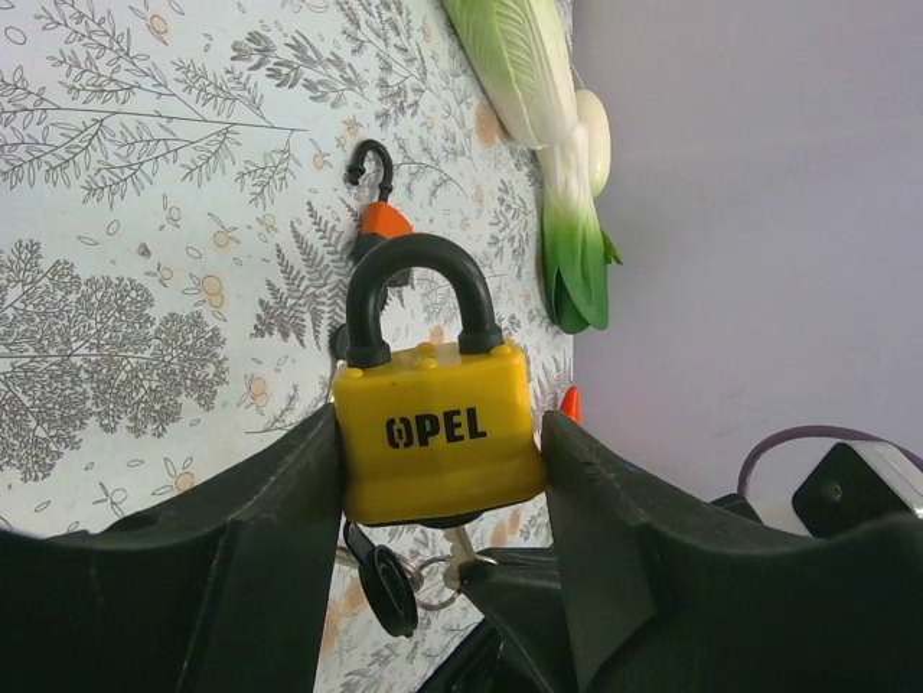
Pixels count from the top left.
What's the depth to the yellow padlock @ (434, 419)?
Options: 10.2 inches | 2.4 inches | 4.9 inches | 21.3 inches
4.9 inches
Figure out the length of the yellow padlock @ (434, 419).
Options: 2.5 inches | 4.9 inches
2.5 inches
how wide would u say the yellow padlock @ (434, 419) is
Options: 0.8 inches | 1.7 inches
1.7 inches
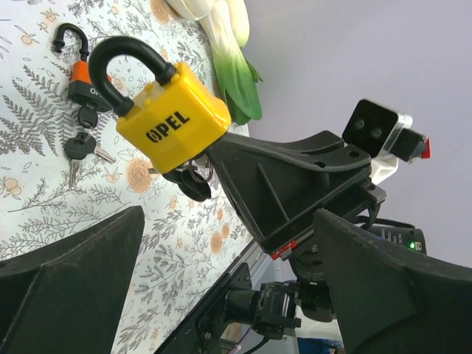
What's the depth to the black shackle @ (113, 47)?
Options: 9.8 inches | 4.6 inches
4.6 inches
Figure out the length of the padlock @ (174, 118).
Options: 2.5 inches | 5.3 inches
2.5 inches
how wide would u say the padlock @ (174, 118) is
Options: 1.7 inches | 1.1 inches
1.7 inches
